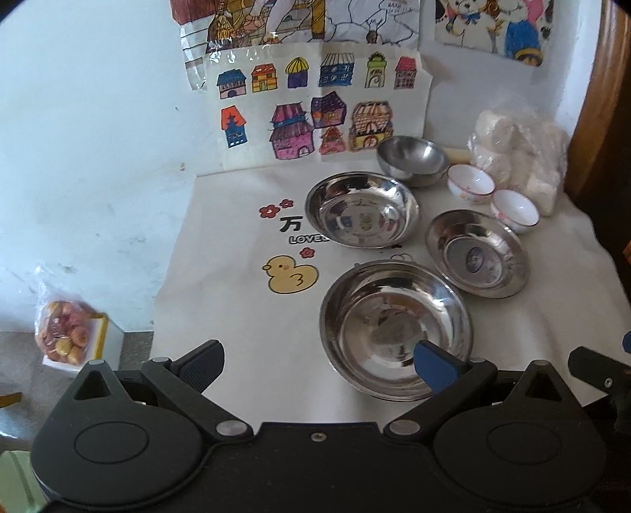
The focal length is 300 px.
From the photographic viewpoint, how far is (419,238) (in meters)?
0.413

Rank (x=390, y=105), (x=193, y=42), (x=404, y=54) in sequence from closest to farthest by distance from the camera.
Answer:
(x=193, y=42) < (x=404, y=54) < (x=390, y=105)

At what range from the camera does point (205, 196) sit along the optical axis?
0.500 meters

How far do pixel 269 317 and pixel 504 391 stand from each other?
299mm

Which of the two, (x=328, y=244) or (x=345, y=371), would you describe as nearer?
(x=345, y=371)

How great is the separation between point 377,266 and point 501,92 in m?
0.460

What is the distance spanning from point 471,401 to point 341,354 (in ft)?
0.786

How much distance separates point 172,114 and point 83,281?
0.700m

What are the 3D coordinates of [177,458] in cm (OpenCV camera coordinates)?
(-2.8, 3.7, 4.5)

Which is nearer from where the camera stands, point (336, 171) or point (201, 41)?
point (201, 41)

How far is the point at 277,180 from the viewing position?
1.685ft

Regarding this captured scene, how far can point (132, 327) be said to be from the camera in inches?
40.08

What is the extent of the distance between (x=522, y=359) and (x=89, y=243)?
3.196ft

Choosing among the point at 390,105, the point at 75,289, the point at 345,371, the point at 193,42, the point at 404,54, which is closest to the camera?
the point at 345,371

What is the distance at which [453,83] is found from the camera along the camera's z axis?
417mm

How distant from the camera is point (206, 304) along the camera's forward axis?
0.366 metres

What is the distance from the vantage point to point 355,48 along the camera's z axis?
372mm

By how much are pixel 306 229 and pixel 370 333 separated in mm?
191

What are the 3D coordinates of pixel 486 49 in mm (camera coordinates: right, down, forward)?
(306, -403, 352)

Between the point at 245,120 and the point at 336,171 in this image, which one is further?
the point at 336,171

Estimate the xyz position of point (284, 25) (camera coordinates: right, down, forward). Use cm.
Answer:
(-5.1, -37.7, 33.1)

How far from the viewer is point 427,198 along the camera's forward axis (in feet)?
1.527

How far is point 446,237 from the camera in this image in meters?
0.401
